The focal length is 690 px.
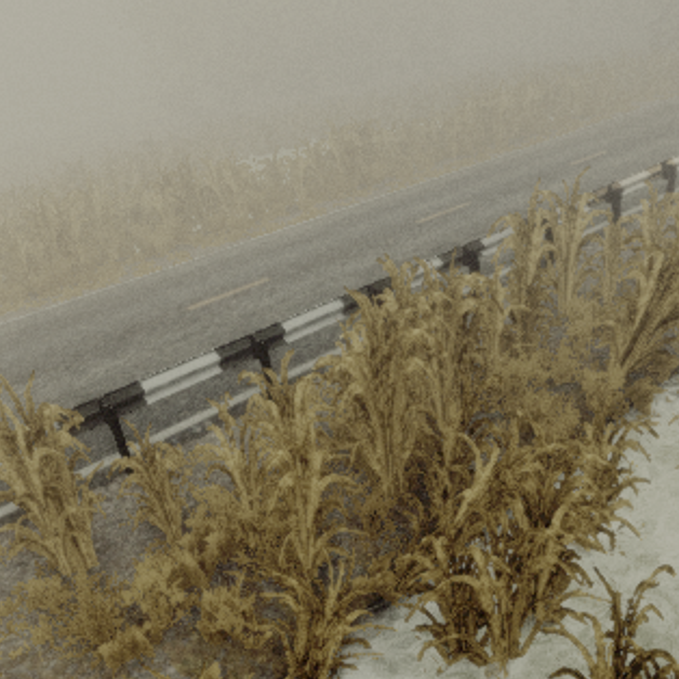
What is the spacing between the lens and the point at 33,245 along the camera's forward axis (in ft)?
54.3

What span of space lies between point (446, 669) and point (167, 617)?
225cm

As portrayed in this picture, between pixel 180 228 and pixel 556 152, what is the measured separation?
1101 centimetres

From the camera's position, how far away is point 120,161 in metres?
28.0

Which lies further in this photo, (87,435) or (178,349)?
(178,349)

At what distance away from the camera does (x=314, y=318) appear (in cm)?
914

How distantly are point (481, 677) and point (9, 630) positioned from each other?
387 cm

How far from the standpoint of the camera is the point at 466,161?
23655 millimetres

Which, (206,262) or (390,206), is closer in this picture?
(206,262)

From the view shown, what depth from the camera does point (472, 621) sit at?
4.72 meters

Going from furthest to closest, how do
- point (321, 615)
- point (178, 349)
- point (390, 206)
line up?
point (390, 206)
point (178, 349)
point (321, 615)

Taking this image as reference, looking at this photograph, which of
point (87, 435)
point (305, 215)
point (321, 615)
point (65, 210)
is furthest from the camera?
point (305, 215)

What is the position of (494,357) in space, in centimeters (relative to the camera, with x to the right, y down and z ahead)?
(178, 26, 808)

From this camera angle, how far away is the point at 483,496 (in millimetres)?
5232

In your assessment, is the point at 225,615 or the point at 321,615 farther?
the point at 225,615

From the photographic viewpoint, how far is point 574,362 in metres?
8.06

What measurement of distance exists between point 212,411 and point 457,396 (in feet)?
9.85

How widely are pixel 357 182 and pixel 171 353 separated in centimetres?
1430

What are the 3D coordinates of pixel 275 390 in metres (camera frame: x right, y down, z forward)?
(-0.55, 0.46, 5.88)

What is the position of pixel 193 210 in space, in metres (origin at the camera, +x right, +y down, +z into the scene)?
(-4.06, -3.39, 20.03)
